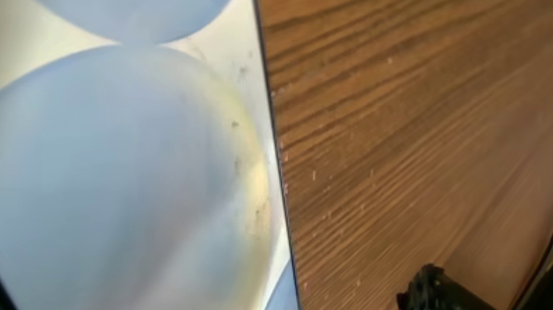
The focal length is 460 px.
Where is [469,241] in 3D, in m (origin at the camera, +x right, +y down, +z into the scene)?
(0.114, 0.052, 0.290)

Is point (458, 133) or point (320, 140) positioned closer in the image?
point (320, 140)

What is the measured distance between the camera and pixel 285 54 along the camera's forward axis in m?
0.12

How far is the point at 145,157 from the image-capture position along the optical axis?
0.09 meters

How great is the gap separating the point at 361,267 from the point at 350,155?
0.190 ft

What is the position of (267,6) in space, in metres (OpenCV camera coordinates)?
(-0.002, -0.037, 0.113)

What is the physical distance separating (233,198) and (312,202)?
0.156 feet

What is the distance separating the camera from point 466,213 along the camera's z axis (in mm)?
269

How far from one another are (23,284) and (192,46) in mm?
55

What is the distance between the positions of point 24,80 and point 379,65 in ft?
0.39

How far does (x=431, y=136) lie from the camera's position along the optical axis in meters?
0.21

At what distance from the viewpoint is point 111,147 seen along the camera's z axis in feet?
0.27

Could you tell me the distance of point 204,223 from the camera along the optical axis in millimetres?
107

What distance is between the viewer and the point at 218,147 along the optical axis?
0.10m

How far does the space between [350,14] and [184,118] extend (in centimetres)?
6.9

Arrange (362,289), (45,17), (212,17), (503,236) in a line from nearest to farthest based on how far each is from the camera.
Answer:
(45,17) < (212,17) < (362,289) < (503,236)

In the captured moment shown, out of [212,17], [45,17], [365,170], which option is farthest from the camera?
[365,170]

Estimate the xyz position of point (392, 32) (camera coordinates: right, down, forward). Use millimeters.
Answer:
(39, -42, 158)

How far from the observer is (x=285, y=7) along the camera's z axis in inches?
4.64

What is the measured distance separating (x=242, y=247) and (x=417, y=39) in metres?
0.10

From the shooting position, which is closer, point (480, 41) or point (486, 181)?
point (480, 41)

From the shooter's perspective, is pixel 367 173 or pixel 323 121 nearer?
pixel 323 121

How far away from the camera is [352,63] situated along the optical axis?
5.78 inches
